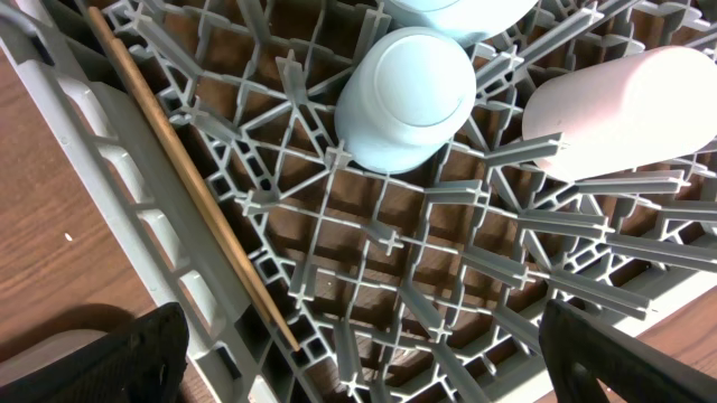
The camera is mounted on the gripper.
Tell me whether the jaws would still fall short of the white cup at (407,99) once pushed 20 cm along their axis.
nope

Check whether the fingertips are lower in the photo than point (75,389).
Nope.

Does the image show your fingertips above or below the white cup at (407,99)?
The fingertips appear below the white cup at (407,99) in the image.

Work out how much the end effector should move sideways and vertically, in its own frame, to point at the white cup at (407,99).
The gripper should go 2.4 cm to the right and 4.4 cm up.

